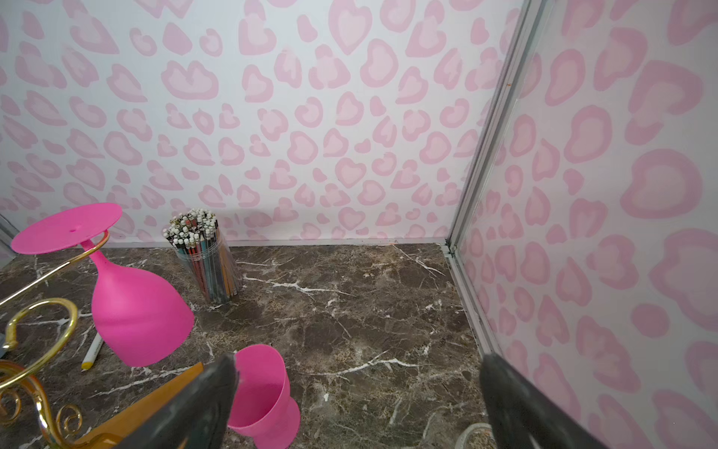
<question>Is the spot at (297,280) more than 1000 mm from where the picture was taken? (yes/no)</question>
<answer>No.</answer>
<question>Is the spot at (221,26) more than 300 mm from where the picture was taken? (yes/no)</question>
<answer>Yes.</answer>
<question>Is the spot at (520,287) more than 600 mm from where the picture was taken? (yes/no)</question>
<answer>No.</answer>
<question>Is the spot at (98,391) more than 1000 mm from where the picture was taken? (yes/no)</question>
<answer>No.</answer>
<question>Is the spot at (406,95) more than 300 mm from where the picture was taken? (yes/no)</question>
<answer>Yes.</answer>
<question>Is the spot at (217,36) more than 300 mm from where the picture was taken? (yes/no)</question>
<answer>Yes.</answer>
